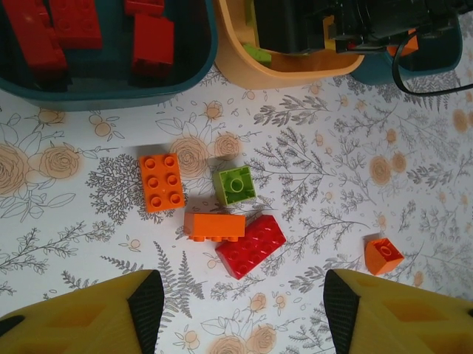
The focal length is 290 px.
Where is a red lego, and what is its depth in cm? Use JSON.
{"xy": [240, 256], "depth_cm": 26.7}
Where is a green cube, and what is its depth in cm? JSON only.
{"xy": [233, 184], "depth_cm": 27.5}
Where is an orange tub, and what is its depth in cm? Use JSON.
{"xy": [235, 69], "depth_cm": 26.3}
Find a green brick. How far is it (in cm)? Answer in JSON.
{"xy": [261, 54], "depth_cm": 27.8}
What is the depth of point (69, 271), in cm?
22.6
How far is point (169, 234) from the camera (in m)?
0.26
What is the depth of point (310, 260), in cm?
32.3
